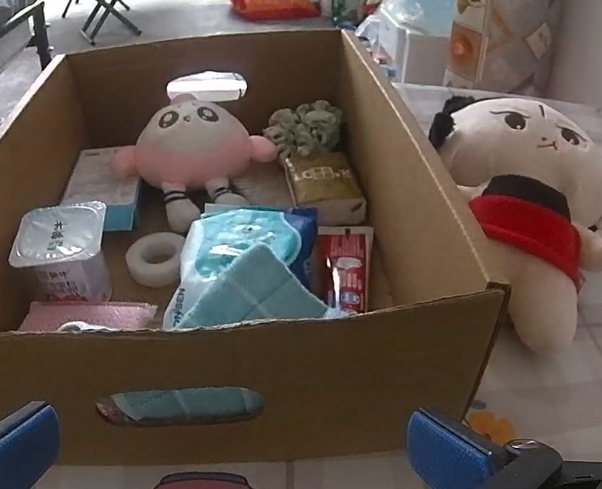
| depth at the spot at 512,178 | 34 cm |
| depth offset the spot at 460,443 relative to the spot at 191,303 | -18 cm |
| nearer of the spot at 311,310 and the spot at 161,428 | The spot at 161,428 |
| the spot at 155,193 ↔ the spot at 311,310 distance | 22 cm |
